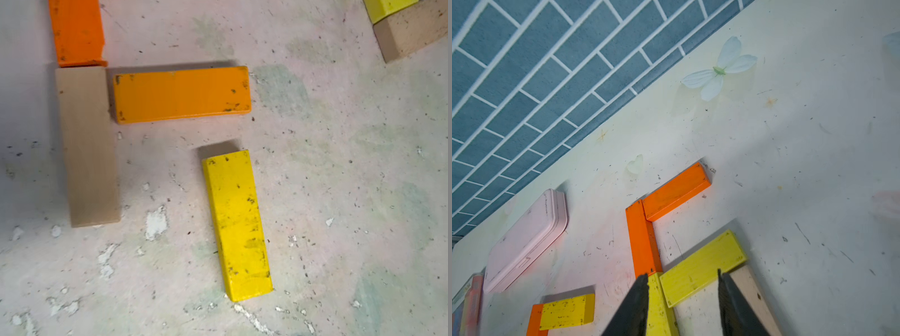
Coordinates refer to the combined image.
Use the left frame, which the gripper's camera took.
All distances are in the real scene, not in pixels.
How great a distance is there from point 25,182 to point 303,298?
0.20m

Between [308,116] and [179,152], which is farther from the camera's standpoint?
[308,116]

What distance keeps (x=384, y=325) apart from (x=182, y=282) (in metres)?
0.16

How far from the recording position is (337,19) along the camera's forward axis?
0.775 ft

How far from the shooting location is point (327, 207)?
235 mm

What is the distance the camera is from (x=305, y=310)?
0.752 feet

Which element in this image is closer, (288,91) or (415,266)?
(288,91)

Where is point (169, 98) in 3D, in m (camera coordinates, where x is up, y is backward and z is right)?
(0.040, -0.188, -0.035)

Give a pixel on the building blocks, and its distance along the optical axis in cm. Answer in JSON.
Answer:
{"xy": [181, 95], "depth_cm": 19.0}

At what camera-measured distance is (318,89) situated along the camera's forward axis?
9.15 inches

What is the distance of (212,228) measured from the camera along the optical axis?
209mm

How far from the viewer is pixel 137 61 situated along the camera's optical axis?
194 mm

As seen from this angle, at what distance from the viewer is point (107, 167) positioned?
0.576 feet

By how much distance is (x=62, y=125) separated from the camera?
0.548 ft

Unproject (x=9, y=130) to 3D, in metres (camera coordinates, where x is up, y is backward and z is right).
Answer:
(0.022, -0.170, -0.131)

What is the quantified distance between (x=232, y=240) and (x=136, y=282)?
2.69 inches

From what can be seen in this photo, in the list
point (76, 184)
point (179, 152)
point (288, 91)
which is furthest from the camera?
point (288, 91)

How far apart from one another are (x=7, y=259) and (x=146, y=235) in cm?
8.5
